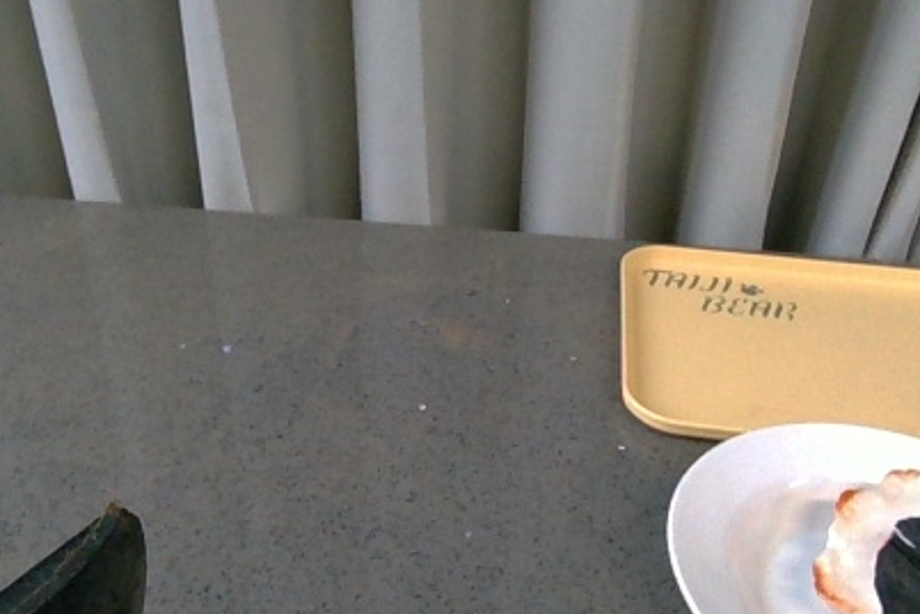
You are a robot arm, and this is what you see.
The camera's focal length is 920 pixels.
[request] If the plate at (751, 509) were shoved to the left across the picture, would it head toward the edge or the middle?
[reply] the middle
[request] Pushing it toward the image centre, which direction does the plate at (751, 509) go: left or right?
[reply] left
